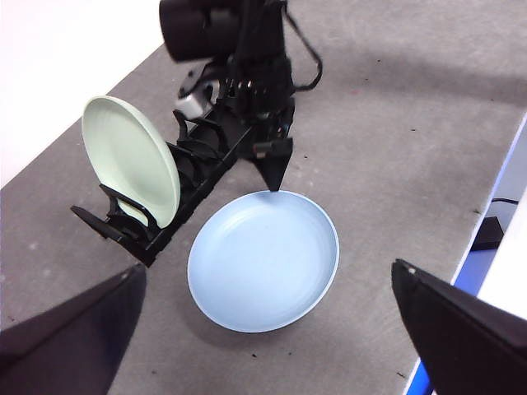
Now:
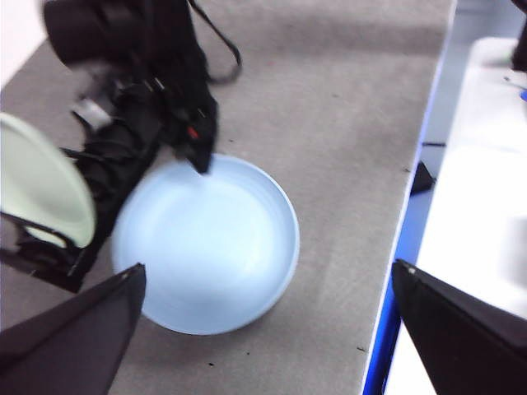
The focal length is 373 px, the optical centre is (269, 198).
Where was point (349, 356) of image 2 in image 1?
[388, 379]
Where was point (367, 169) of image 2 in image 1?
[435, 203]
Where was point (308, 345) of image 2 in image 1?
[349, 359]
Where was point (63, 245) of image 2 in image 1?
[146, 223]
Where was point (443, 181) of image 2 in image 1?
[513, 228]
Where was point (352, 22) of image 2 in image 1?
[442, 64]
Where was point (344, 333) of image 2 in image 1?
[387, 356]
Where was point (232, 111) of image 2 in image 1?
[311, 131]
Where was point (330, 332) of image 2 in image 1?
[373, 351]
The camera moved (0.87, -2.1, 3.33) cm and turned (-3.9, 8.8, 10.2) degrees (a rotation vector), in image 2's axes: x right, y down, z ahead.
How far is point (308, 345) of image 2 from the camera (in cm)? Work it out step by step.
Same point in image 1: (349, 359)
Lens distortion: small
Without the rotation = (349, 359) rotated by (3.9, -8.8, -10.2) degrees = (313, 315)
Disparity in y = 315 - 345 = -30 px
Pixels from centre = 315 - 198 = 117 px
Depth = (focal length * move down - pixels from centre * move ahead) / disparity = (373 * (-2.1) - 117 * 3.33) / (-30) = (-783.3 - 389.61) / (-30) = -1172.91 / (-30) = 39.1 cm
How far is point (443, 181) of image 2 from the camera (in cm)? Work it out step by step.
Same point in image 1: (513, 228)
Lens distortion: small
Without the rotation = (513, 228) rotated by (3.9, -8.8, -10.2) degrees = (438, 166)
Disparity in y = 166 - 181 = -15 px
Pixels from centre = 166 - 198 = -32 px
Depth = (focal length * move down - pixels from centre * move ahead) / disparity = (373 * (-2.1) - (-32) * 3.33) / (-15) = (-783.3 - (-106.56)) / (-15) = -676.74 / (-15) = 45.1 cm
